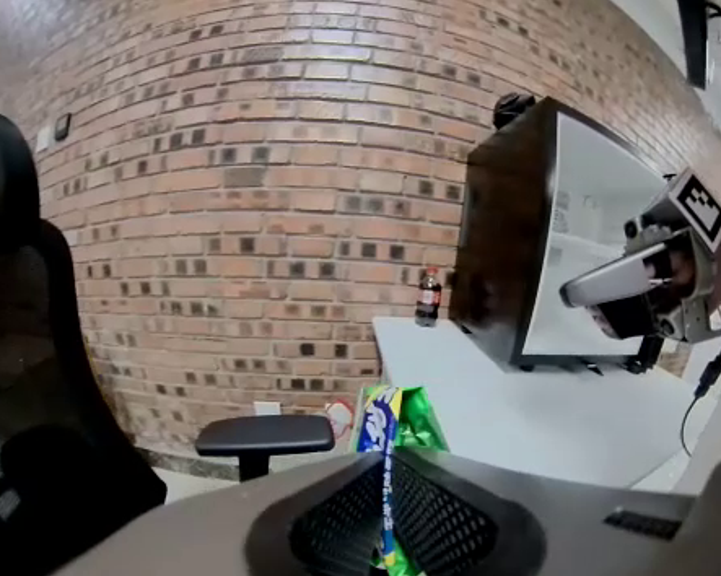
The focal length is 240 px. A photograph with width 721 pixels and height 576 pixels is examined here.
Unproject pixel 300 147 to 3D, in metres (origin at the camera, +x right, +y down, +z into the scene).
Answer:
(-0.154, -0.361, 0.595)

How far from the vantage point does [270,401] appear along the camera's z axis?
28.31 inches

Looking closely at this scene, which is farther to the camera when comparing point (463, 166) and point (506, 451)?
point (463, 166)

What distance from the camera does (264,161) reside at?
59.5 cm

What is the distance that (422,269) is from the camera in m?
0.672

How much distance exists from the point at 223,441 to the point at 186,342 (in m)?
0.469

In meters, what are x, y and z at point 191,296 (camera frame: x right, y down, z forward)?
(-0.489, 0.012, 0.643)

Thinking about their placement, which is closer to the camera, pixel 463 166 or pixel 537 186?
pixel 537 186

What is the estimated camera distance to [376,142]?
0.602 m

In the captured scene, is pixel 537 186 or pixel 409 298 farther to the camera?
pixel 409 298

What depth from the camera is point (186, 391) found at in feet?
2.272

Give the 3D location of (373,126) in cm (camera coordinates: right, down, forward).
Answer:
(2.7, -42.1, 59.3)

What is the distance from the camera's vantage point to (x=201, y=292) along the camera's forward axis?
0.643m

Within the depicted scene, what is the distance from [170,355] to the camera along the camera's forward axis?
26.27 inches

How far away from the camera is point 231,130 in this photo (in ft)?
1.876

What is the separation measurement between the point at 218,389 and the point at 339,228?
62.9 centimetres

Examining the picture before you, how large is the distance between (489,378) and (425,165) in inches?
21.51

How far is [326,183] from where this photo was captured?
61.7cm

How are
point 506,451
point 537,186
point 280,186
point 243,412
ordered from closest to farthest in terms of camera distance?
point 506,451 < point 537,186 < point 280,186 < point 243,412

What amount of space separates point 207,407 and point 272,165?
78.0 cm

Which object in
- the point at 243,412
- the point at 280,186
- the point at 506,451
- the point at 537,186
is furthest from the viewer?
the point at 243,412

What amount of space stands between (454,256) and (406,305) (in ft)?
0.646

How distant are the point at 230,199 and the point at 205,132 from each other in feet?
0.667
